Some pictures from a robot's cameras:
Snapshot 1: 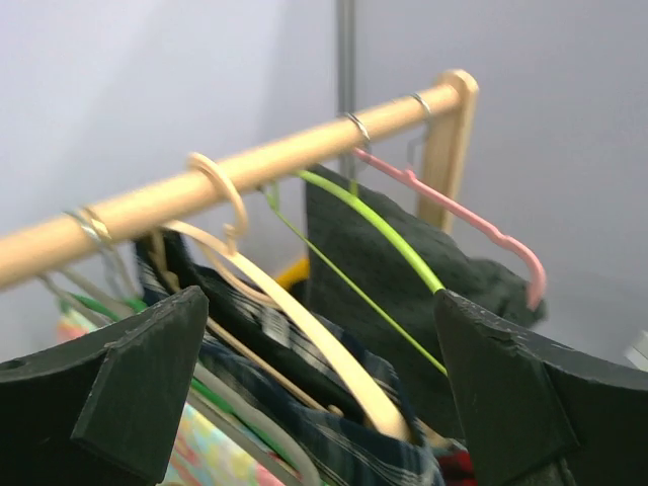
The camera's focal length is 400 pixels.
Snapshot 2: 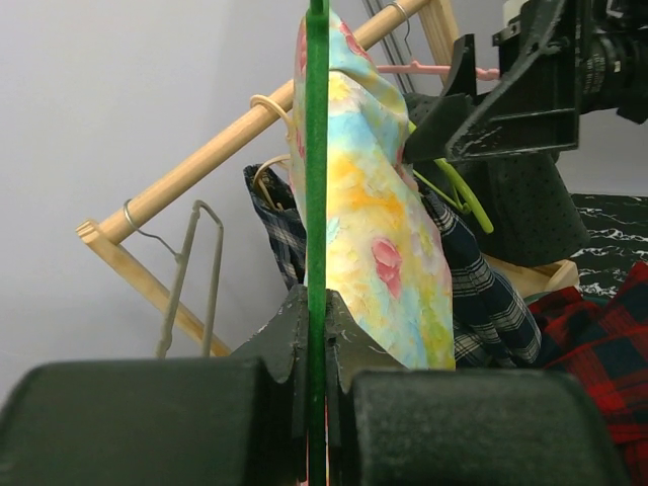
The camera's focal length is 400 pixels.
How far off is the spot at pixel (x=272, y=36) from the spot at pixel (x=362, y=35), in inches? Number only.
15.6
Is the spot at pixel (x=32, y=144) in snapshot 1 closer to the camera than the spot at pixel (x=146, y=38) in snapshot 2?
Yes
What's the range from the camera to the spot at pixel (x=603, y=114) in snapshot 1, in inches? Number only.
22.5
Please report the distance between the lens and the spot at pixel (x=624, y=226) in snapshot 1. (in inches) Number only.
24.3
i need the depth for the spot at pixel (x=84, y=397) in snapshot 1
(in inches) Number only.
2.9
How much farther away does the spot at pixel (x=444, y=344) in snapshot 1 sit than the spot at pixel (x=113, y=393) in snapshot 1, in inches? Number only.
2.2
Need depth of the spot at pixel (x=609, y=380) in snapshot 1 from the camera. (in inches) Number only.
2.5
